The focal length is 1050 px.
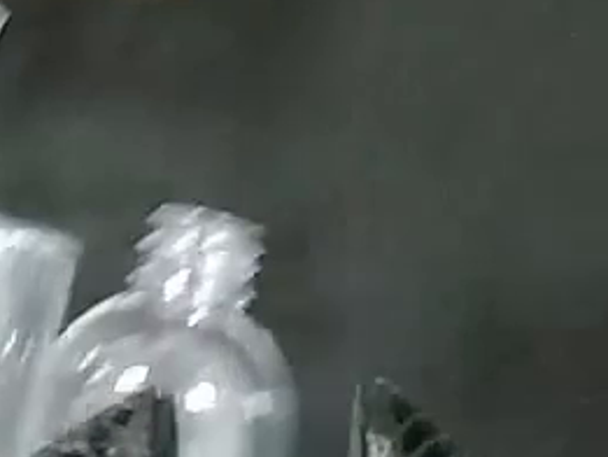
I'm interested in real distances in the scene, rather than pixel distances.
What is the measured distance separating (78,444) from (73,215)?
84 millimetres

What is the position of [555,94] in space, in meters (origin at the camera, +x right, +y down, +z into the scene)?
(0.046, -0.025, 0.199)

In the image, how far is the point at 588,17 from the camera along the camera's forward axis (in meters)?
0.201

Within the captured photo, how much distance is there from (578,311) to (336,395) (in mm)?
47

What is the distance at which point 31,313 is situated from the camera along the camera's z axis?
7.15 inches

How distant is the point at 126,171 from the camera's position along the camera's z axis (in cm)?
19.7

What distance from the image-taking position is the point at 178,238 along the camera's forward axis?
178mm

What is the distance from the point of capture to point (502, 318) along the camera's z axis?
194 mm

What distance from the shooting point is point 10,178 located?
0.196 metres

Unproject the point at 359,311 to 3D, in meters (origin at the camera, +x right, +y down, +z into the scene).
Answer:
(0.010, 0.015, 0.194)

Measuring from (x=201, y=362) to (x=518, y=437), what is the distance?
0.060 meters

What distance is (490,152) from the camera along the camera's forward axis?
7.79 inches

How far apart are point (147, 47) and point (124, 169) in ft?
0.077

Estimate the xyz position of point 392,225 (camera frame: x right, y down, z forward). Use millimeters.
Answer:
(16, -1, 196)

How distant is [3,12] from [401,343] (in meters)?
0.097

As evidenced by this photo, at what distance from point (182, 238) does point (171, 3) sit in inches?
1.98

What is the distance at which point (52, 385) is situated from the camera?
18.1 cm

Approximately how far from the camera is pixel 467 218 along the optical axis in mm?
196
